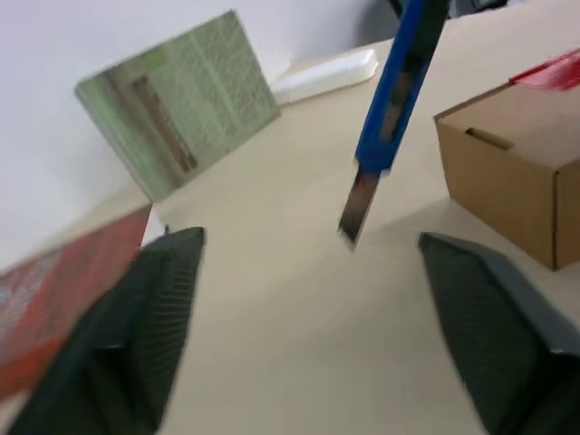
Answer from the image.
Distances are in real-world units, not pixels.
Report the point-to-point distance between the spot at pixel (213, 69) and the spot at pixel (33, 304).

Approx. 0.382m.

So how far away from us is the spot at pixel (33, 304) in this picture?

Approx. 0.315m.

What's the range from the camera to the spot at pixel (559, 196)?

Approx. 0.154m.

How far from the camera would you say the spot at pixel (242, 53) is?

Approx. 0.550m.

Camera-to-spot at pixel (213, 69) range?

Approx. 0.525m.

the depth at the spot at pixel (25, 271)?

Approx. 0.395m.

